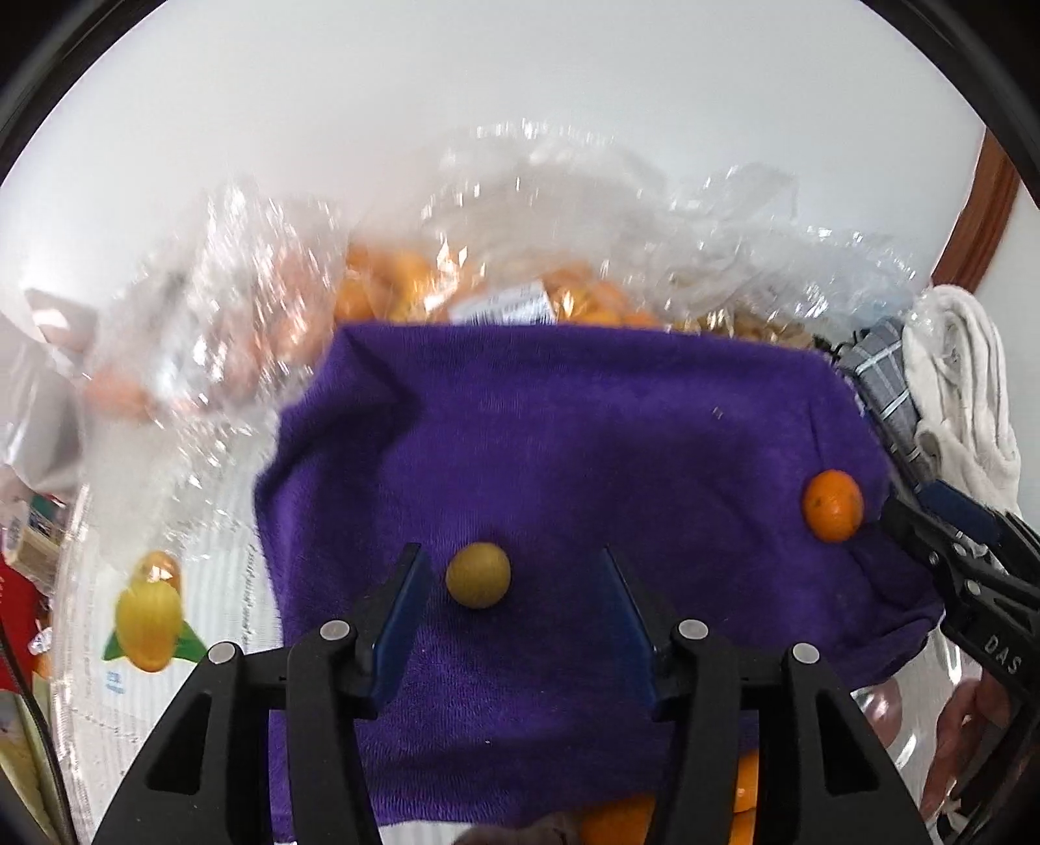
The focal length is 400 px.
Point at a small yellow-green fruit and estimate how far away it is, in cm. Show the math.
Position in the image: (478, 573)
Endpoints: (446, 575), (510, 575)
Size in pixels = 510 − 446 = 64 px
Real size ≈ 2.3 cm
Distance from the camera = focal length × real size ÷ size in pixels = 400 × 2.3 ÷ 64 = 14.4 cm
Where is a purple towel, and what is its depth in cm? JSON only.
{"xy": [550, 444], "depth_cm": 19.7}
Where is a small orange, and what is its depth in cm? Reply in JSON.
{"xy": [832, 503], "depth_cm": 16.4}
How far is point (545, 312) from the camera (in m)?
0.22
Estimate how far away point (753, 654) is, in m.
0.07
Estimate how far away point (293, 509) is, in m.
0.13
